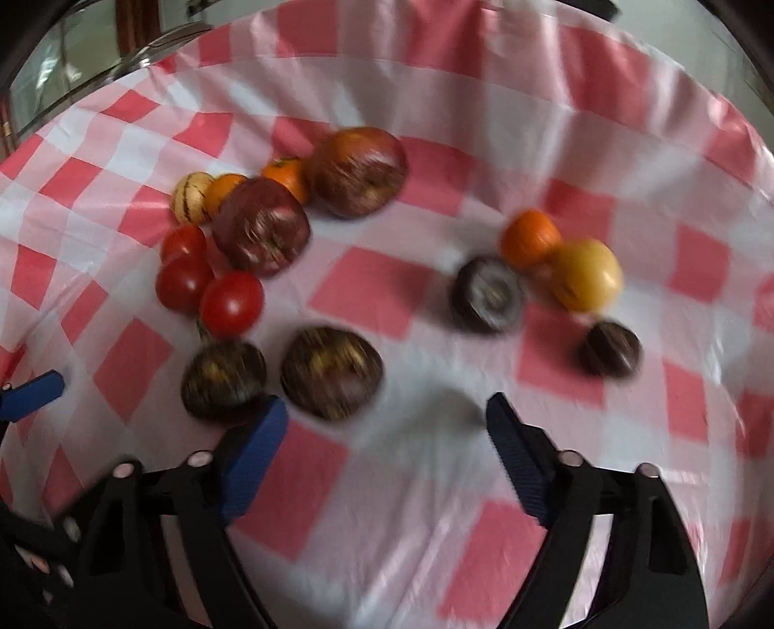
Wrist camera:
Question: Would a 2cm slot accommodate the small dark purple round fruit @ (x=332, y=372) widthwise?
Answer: No

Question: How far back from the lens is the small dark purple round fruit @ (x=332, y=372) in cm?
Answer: 11.0cm

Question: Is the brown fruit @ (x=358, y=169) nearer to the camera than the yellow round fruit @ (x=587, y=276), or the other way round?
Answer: The yellow round fruit

